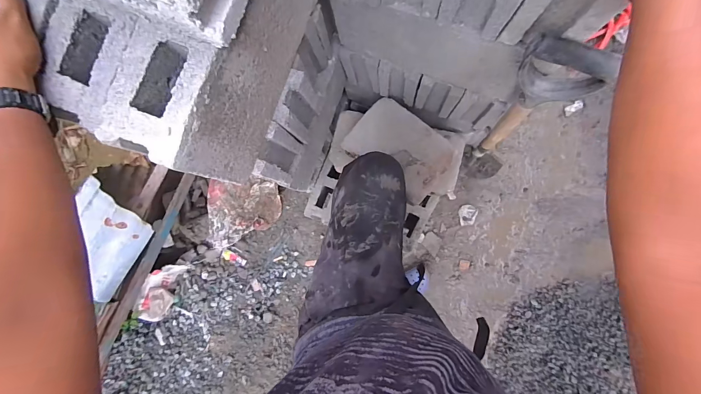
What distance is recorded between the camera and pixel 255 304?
54.64 inches

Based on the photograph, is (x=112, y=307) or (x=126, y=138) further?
(x=112, y=307)

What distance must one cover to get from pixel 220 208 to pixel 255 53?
1057mm

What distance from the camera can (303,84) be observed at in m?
0.558

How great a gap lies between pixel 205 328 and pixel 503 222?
1386 millimetres

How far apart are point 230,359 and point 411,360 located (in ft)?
4.301

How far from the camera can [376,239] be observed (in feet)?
1.934

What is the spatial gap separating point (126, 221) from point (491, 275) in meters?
1.380

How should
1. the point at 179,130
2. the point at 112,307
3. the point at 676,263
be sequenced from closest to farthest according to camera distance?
1. the point at 676,263
2. the point at 179,130
3. the point at 112,307

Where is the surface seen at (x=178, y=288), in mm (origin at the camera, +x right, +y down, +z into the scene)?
(-770, 411, 1411)

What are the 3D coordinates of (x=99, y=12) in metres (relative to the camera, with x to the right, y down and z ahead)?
(-0.276, -0.203, 0.347)

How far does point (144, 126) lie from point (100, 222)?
76.7 cm

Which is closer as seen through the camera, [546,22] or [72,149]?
[546,22]

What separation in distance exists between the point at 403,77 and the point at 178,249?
51.25 inches

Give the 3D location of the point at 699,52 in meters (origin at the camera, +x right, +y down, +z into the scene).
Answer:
(0.261, -0.108, 0.236)

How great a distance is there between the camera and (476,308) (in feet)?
4.525

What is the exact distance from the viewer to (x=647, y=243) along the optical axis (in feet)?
0.739

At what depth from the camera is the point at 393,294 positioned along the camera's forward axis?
1.885 ft

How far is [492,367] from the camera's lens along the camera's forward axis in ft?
4.335

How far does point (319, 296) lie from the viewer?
21.35 inches

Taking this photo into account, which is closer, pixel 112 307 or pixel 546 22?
pixel 546 22

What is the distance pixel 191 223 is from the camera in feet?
4.589

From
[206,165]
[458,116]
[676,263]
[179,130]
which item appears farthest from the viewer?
[458,116]
